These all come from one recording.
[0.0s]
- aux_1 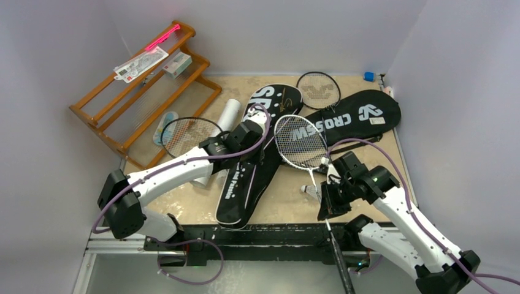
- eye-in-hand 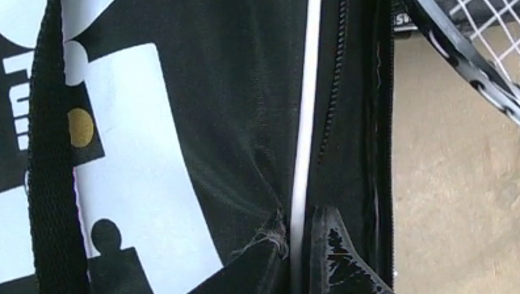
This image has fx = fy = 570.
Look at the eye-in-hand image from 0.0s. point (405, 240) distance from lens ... 30.8 centimetres
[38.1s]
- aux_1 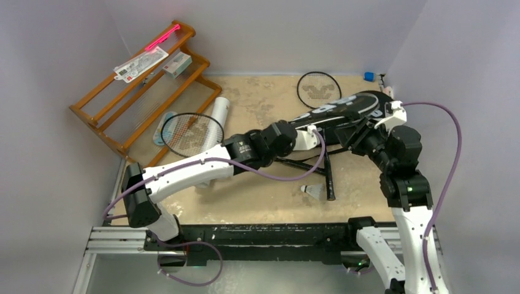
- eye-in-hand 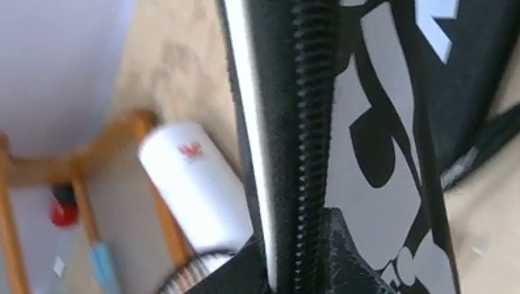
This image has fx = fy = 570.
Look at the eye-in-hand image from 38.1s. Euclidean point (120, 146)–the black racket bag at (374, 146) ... 52.5 centimetres
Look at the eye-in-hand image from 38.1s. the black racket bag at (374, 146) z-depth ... 17.2 centimetres
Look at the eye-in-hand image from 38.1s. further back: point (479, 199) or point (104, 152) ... point (104, 152)
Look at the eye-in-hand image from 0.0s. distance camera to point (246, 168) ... 19.9 centimetres
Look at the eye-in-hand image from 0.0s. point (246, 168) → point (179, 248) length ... 3.9 centimetres
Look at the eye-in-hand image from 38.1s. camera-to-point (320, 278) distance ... 9.9 centimetres
